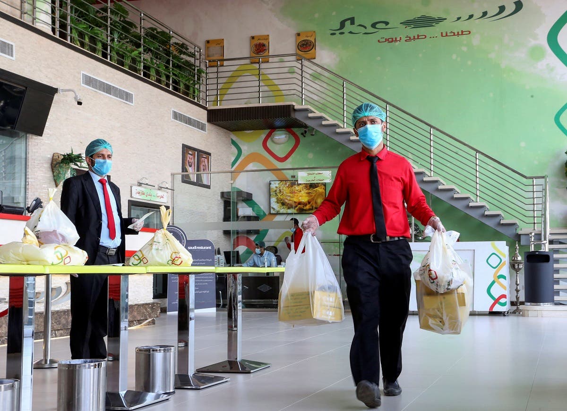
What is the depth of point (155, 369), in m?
3.551
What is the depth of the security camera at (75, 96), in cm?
882.8
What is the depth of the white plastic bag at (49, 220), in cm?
313.3
